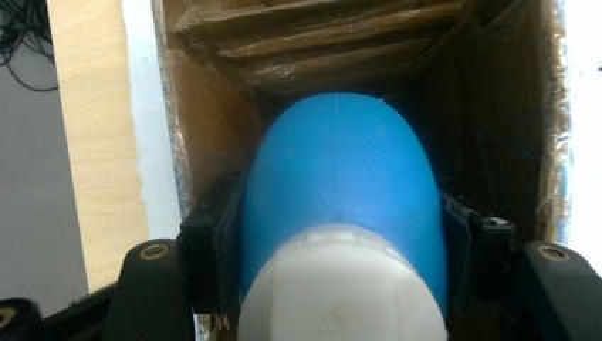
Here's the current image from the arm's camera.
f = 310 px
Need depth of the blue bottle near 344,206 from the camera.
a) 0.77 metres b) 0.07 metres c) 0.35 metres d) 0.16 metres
b)

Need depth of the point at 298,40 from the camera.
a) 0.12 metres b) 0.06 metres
a)

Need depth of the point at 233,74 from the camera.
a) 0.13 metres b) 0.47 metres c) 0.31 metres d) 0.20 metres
a)

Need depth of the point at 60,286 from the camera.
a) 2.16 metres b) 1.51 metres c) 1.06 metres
c)

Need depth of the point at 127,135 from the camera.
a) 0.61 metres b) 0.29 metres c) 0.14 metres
b)

